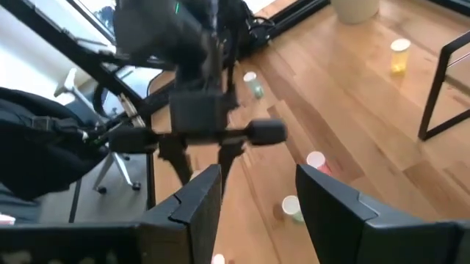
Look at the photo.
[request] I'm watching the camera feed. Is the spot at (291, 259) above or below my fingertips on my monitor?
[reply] below
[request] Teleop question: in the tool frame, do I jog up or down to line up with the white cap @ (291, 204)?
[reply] down
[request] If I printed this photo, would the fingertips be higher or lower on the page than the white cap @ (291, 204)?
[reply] higher
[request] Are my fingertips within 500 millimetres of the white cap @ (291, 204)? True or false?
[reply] true
